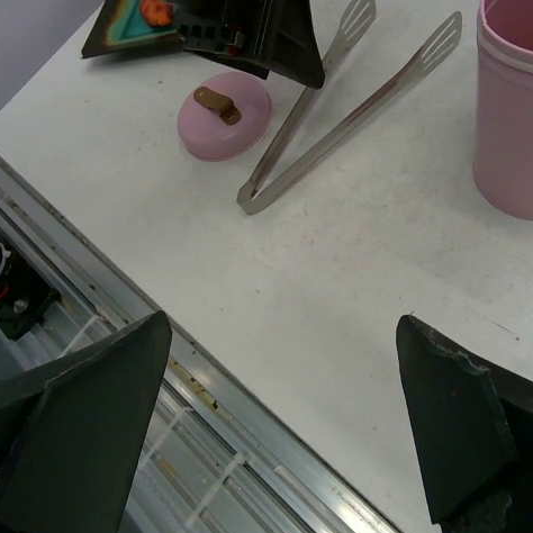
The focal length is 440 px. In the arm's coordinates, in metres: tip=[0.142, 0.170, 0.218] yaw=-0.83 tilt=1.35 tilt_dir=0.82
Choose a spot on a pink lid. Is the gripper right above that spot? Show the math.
Pink lid: pixel (211, 137)
Where the gripper would land: (382, 414)
Offset right in the image ≈ -0.154 m
Offset up in the image ≈ 0.282 m
Image right, in the arm's axes = (cos(yaw), sin(yaw)) = (cos(-0.83), sin(-0.83)) = (0.675, -0.738)
Image up, in the arm's axes = (-sin(yaw), cos(yaw)) = (0.738, 0.675)
Move = offset right · image right + offset up · image up = -0.154 · (0.675, -0.738) + 0.282 · (0.738, 0.675) = (0.104, 0.304) m
Goal = tip + move = (0.142, 0.170) + (0.104, 0.304) = (0.246, 0.474) m
Length of the move = √(0.104² + 0.304²) = 0.321 m
Lined up (within 0.02 m)? 0.321 ≥ 0.02, so no
